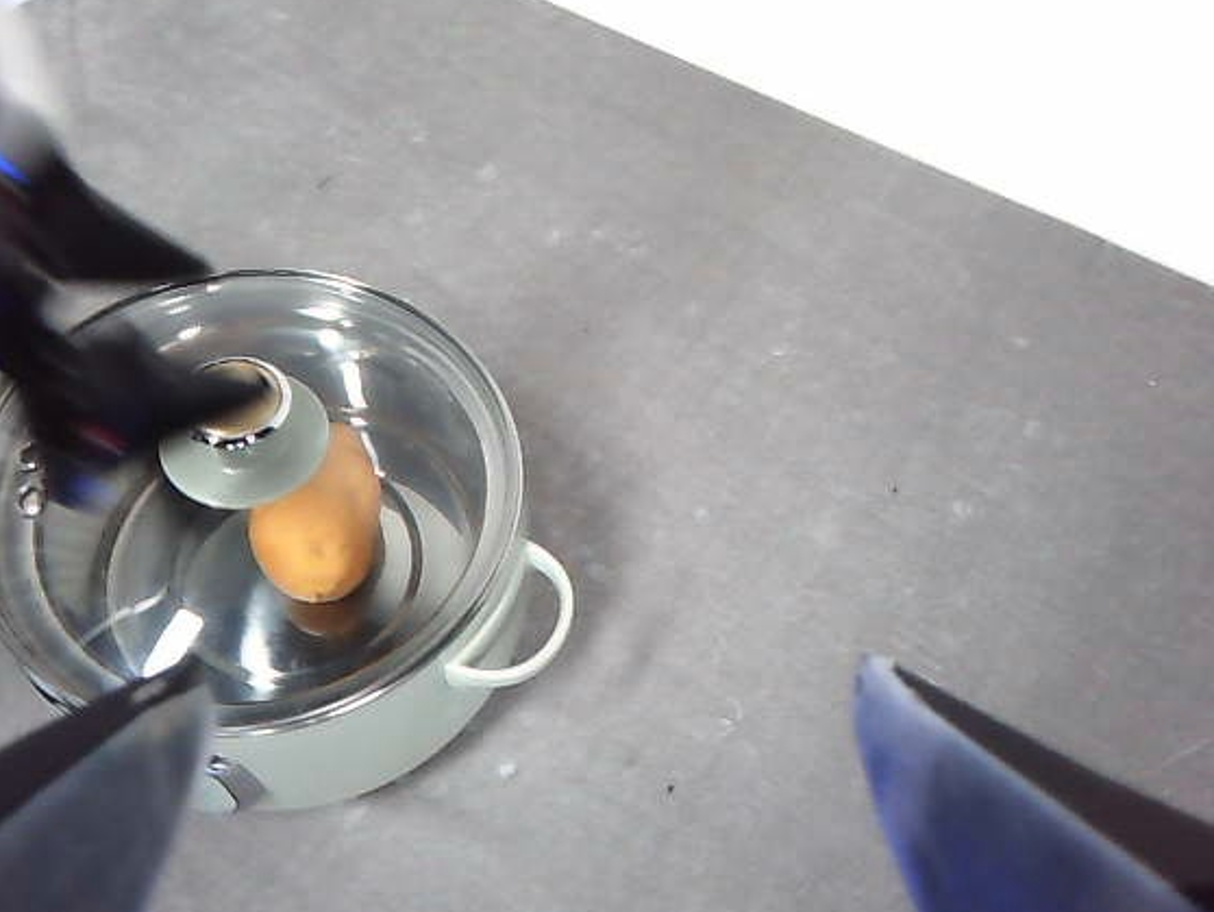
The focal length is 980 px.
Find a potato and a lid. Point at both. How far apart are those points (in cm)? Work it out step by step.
Potato: pixel (312, 536), depth ≈ 47.3 cm
Lid: pixel (118, 590), depth ≈ 51.1 cm
Difference across the image ≈ 11.3 cm
Depth difference = 51.1 − 47.3 = 3.8 cm
Total distance = √(difference across the image² + depth difference²) = √(11.3² + 3.8²) = 11.9 cm
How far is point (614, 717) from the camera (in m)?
0.534
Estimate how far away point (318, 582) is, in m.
0.478
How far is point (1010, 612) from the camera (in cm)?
56.9
